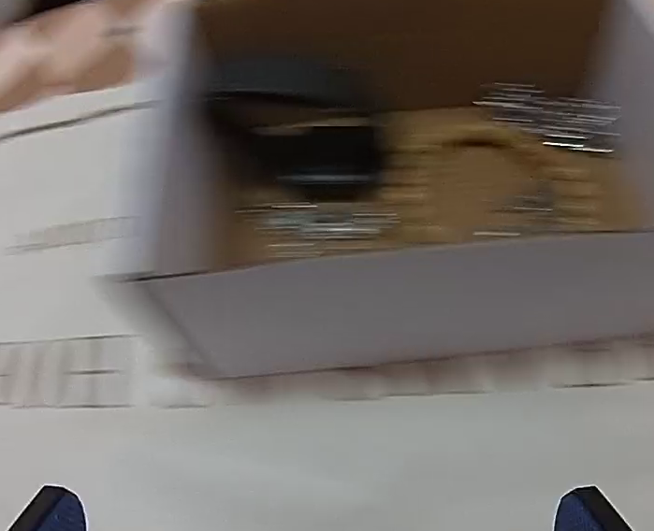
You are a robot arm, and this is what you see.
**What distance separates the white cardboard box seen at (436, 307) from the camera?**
15.7 cm

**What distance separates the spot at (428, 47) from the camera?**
22.0 cm

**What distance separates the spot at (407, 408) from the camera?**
18.3 cm

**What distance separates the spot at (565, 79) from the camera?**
23.1 cm

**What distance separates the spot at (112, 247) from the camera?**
23.2 cm

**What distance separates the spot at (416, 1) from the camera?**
20.3 cm

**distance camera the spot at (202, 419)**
18.9 cm

